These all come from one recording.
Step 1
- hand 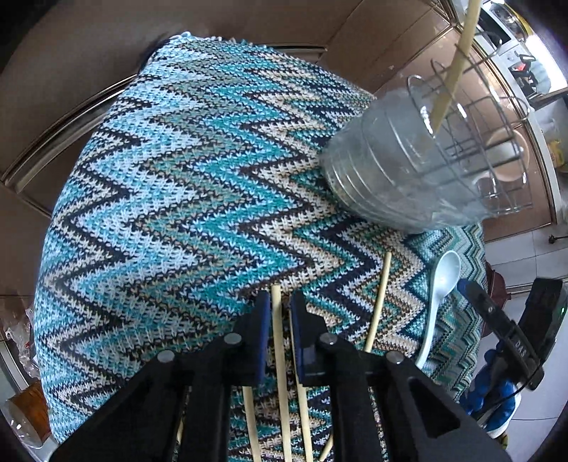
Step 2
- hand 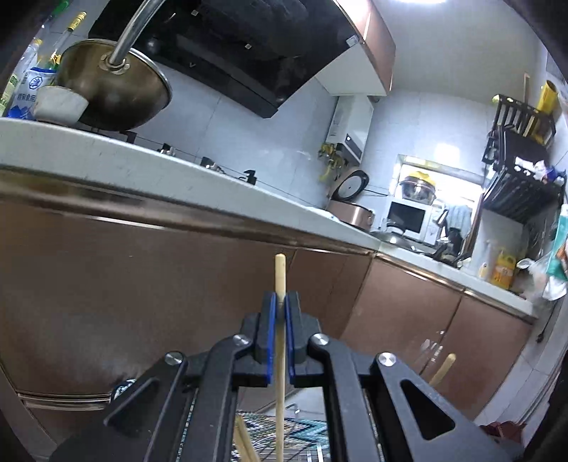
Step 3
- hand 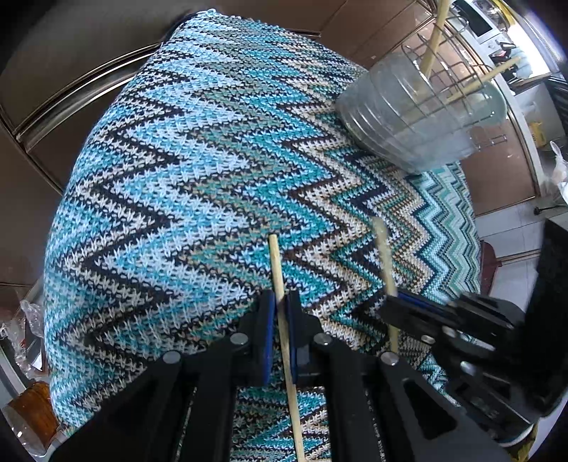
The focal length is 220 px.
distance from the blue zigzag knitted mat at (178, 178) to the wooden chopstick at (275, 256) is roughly 7.2 cm
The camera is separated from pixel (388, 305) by 12.4 cm.
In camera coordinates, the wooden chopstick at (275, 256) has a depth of 12.4 cm.
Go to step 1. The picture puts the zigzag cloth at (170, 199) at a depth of 11.7 cm.
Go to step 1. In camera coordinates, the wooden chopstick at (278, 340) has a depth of 12.3 cm.
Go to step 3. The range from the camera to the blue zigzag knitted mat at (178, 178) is 11.0 cm.
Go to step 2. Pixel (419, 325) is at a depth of 72.7 cm.
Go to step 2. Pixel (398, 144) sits 137.1 cm from the camera.
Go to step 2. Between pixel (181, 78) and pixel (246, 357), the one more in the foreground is pixel (246, 357).
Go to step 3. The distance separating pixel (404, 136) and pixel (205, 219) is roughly 17.3 cm.
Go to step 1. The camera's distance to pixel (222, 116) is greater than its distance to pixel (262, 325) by 5.0 cm.
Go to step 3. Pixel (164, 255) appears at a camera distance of 10.0 cm.
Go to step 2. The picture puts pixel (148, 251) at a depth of 22.6 cm.
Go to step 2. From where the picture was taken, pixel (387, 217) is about 136.8 cm away.
